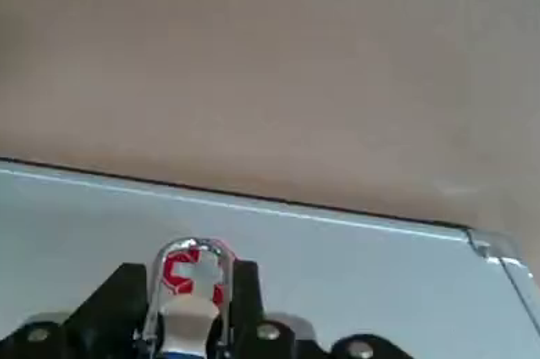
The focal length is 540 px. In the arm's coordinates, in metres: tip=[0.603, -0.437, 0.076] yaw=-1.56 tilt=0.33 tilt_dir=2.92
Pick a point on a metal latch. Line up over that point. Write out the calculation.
Metal latch: pixel (181, 329)
Where the gripper would land: (186, 289)
Offset right in the picture ≈ 0.001 m
Offset up in the picture ≈ 0.001 m
Picture right, in the arm's axes = (cos(yaw), sin(yaw)) = (cos(-1.56), sin(-1.56)) = (0.011, -1.000)
Picture up, in the arm's axes = (-sin(yaw), cos(yaw)) = (1.000, 0.011)
Move = offset right × picture right + offset up × picture up = 0.001 × (0.011, -1.000) + 0.001 × (1.000, 0.011) = (0.001, -0.001) m
Goal = tip + move = (0.603, -0.437) + (0.001, -0.001) = (0.604, -0.438) m
Length of the move = √(0.001² + (-0.001)²) = 0.001 m
Already lined up (within 0.02 m)? 0.001 < 0.02, so yes
